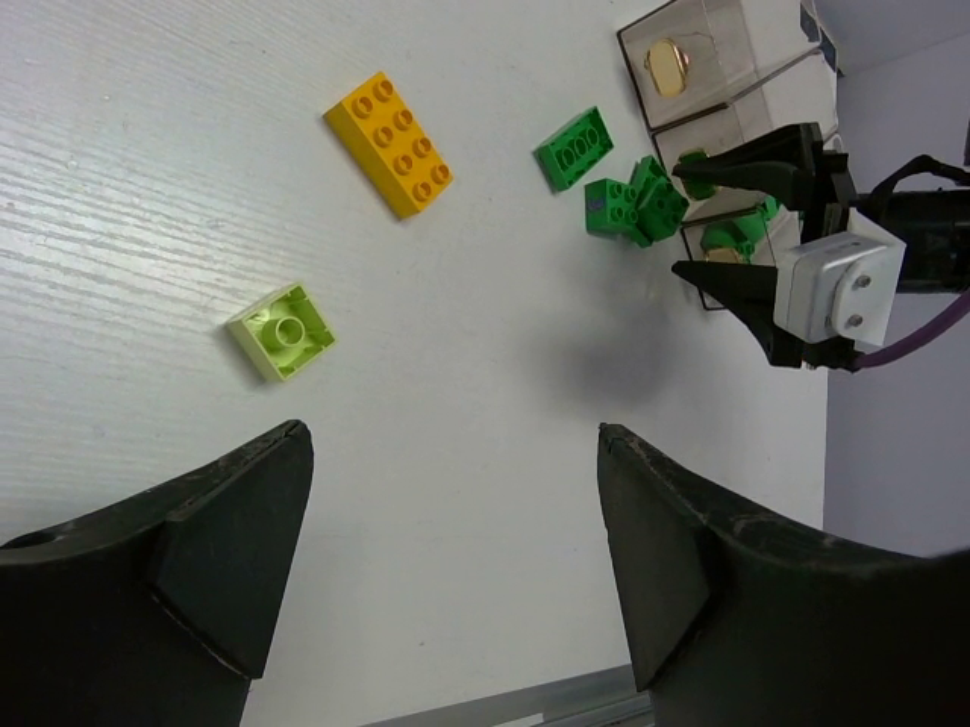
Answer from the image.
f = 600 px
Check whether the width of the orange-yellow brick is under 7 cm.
yes

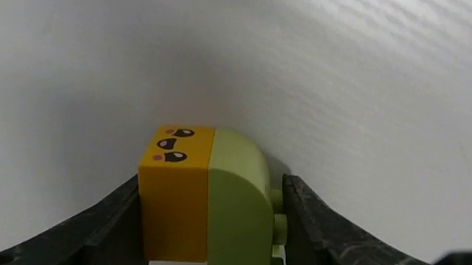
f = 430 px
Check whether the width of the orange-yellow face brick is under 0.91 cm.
no

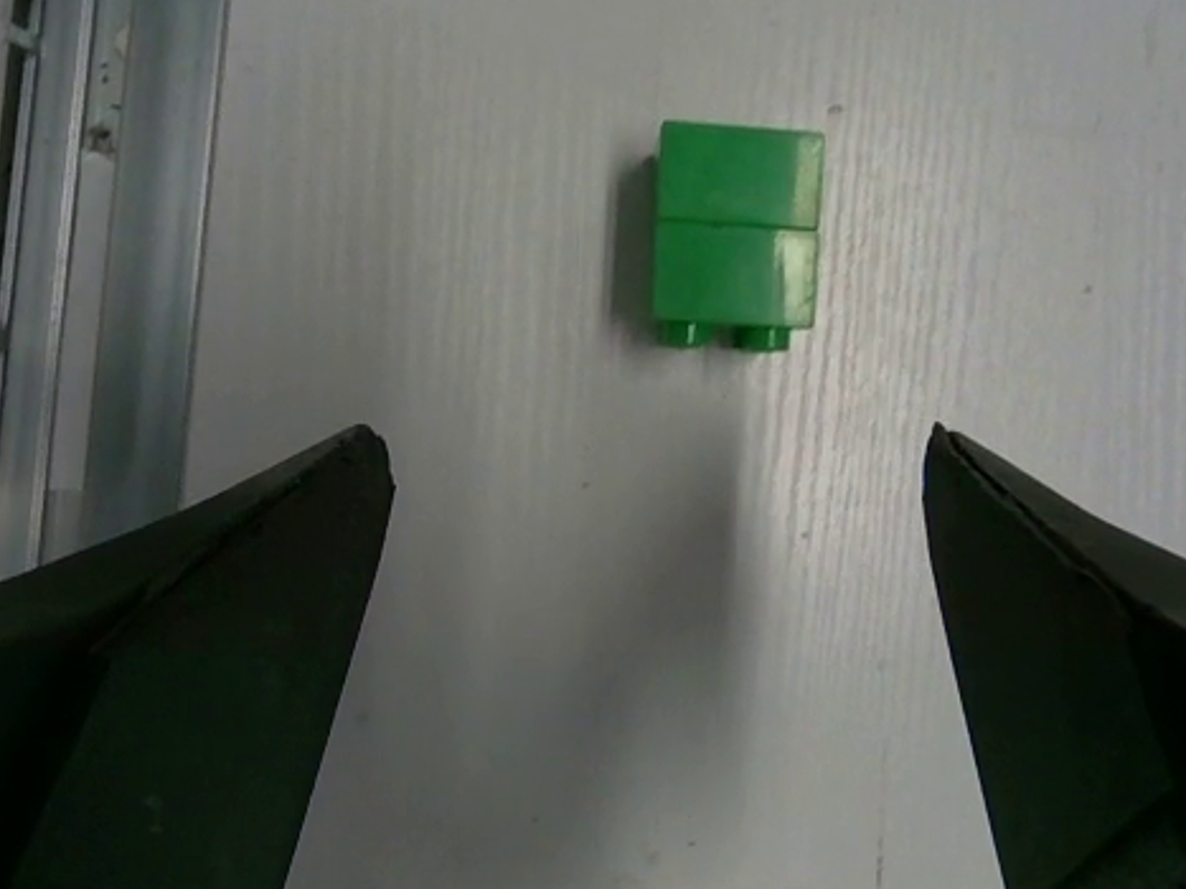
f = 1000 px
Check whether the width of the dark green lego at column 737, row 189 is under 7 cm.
yes

